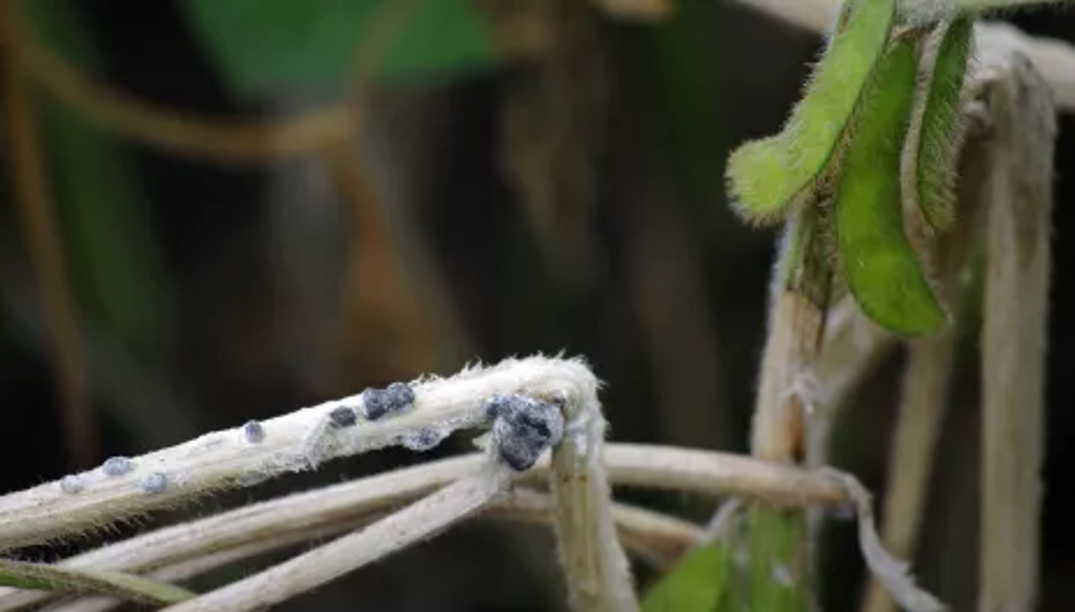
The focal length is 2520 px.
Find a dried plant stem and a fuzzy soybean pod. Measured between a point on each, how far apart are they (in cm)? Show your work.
Dried plant stem: pixel (793, 341), depth ≈ 36.3 cm
Fuzzy soybean pod: pixel (881, 205), depth ≈ 33.0 cm
Offset in the image plane ≈ 2.0 cm
Depth offset = 36.3 − 33.0 = 3.3 cm
Total distance = √(offset in the image plane² + depth offset²) = √(2.0² + 3.3²) = 3.9 cm
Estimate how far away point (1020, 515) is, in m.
0.40
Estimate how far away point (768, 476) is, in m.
0.37
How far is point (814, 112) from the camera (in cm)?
32.2
